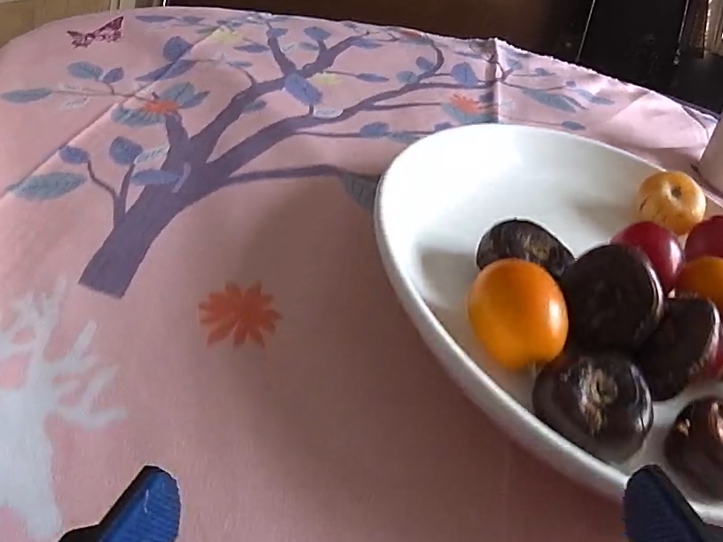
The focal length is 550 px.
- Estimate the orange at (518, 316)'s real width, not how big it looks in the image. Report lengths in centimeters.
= 3.4
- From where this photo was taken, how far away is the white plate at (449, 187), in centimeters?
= 26.3
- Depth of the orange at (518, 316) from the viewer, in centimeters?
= 18.0
